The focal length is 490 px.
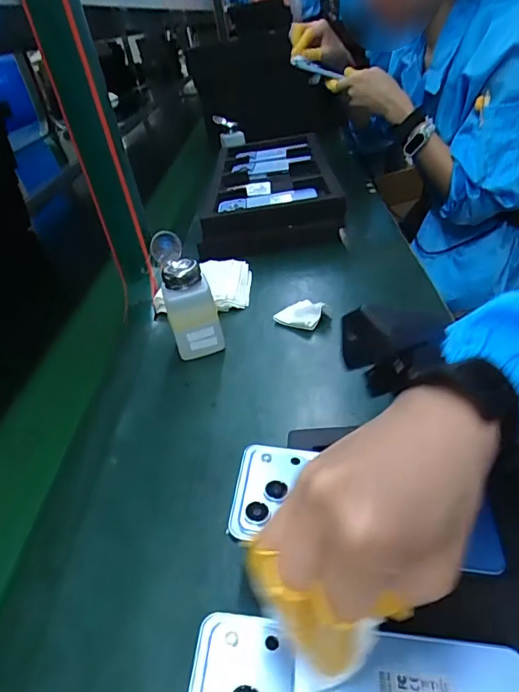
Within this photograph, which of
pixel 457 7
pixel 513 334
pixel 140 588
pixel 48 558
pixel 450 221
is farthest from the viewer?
pixel 450 221

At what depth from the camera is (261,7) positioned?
1871 mm

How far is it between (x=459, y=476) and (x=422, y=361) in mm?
64

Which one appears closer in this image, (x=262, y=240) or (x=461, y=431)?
(x=461, y=431)

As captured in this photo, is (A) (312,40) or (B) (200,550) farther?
(A) (312,40)

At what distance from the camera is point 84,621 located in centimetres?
30.9

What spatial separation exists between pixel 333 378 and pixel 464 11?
1.990 feet

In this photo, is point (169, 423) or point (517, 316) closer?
point (517, 316)

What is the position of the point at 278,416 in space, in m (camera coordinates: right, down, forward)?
(0.018, 0.064, 0.445)

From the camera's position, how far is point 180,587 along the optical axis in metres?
0.317

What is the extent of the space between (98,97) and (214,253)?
0.286 m

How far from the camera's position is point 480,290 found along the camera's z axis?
2.872 feet

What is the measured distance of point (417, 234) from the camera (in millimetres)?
990

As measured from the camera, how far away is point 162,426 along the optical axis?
17.79 inches

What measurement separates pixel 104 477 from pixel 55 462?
0.392 feet

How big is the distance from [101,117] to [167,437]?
346 millimetres

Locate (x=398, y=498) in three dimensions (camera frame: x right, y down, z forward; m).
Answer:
(0.056, 0.061, 0.195)

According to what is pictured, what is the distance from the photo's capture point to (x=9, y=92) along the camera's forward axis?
2.664 feet

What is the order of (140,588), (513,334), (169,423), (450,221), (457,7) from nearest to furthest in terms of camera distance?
(513,334), (140,588), (169,423), (457,7), (450,221)

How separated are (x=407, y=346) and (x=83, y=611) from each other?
0.264 metres

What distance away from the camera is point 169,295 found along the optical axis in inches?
19.58

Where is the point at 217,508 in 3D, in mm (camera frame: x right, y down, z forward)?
(-32, 125, 373)

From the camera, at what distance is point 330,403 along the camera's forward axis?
17.72 inches
